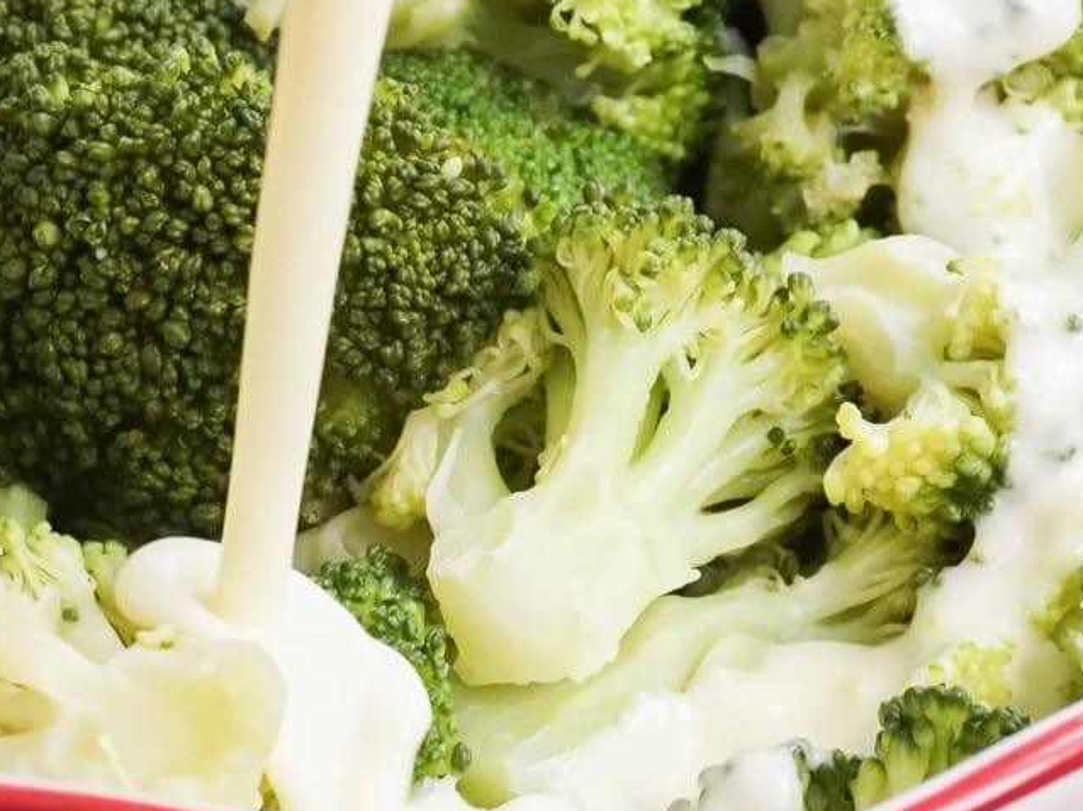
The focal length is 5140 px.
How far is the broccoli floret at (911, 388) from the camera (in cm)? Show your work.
Endpoints: (901, 237), (903, 531)
Physical size ≈ 3.5 cm
Apparent size = √((903 − 901)² + (531 − 237)²) = 294 px
Distance from the camera = focal length × physical size / apparent size = 5140 × 3.5 / 294 = 61.2 cm
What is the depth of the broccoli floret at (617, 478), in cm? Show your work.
Endpoints: (776, 264), (462, 682)
Physical size ≈ 6.2 cm
Apparent size = √((776 − 462)² + (682 − 264)²) = 523 px
Distance from the camera = focal length × physical size / apparent size = 5140 × 6.2 / 523 = 60.9 cm
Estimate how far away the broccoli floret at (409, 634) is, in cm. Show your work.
Endpoints: (356, 556), (465, 769)
Physical size ≈ 2.7 cm
Apparent size = √((465 − 356)² + (769 − 556)²) = 239 px
Distance from the camera = focal length × physical size / apparent size = 5140 × 2.7 / 239 = 58.1 cm
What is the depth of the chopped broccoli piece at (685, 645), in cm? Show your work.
Endpoints: (467, 749), (935, 552)
Physical size ≈ 6.0 cm
Apparent size = √((935 − 467)² + (749 − 552)²) = 508 px
Distance from the camera = focal length × physical size / apparent size = 5140 × 6.0 / 508 = 60.7 cm
